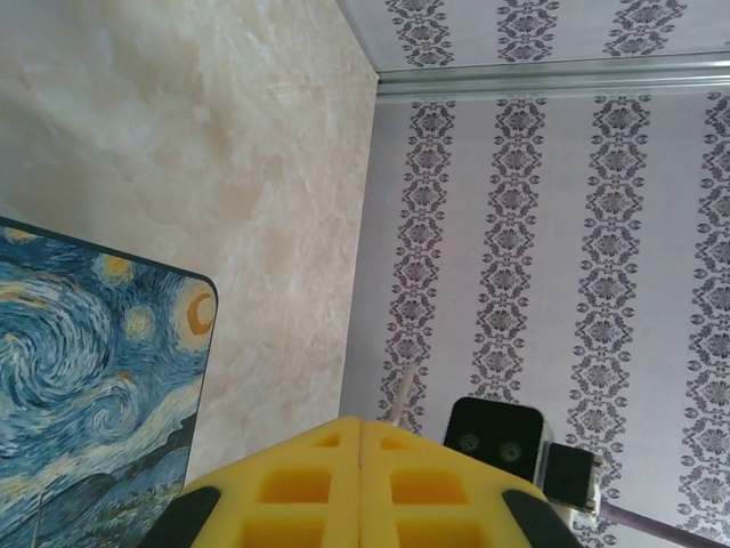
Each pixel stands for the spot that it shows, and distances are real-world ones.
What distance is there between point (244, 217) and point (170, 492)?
22.4cm

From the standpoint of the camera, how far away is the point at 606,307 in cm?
60.9

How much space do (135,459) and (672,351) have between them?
0.64 metres

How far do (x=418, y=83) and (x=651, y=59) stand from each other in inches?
12.57

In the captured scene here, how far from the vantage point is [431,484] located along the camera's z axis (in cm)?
7.2

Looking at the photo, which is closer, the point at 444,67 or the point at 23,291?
the point at 23,291

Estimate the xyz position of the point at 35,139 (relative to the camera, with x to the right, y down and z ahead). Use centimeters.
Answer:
(-14.8, -6.3, 20.4)

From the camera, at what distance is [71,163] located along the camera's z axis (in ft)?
0.73

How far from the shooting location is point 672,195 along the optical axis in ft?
1.96

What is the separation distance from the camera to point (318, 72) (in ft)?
1.56

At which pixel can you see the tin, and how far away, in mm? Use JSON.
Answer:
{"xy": [91, 377], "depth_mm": 157}

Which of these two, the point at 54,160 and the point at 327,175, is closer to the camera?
the point at 54,160

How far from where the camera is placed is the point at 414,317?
0.69m

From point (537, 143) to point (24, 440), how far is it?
68.7 cm

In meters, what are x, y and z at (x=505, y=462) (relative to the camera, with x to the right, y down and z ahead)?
(0.061, 0.076, 0.184)

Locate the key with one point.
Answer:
(402, 395)

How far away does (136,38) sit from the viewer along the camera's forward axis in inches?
9.86

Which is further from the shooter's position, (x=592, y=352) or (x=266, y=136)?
(x=592, y=352)

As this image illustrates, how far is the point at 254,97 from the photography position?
0.37 meters
